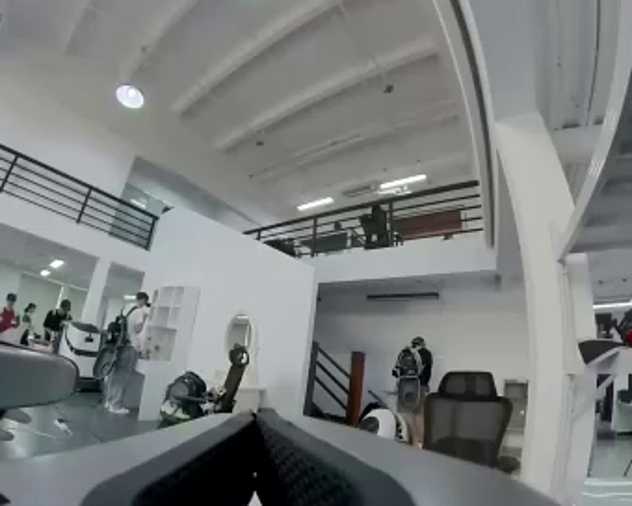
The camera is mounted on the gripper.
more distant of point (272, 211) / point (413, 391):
point (272, 211)
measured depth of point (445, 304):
4.41m
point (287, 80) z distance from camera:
5.16m
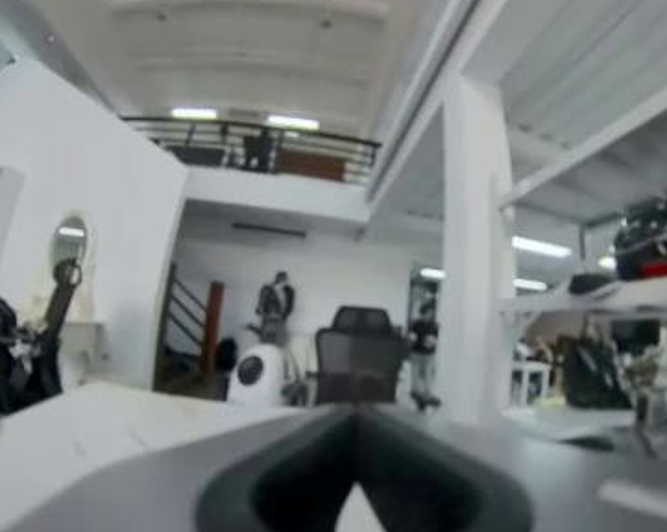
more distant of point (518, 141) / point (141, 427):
point (518, 141)
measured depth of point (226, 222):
4.46m
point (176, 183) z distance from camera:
1.97m
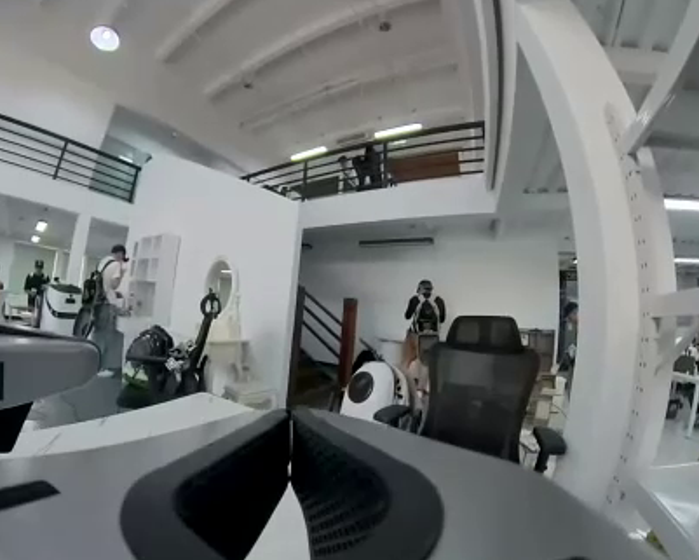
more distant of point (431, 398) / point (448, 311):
point (448, 311)
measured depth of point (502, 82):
1.48m
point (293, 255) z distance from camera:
2.19m
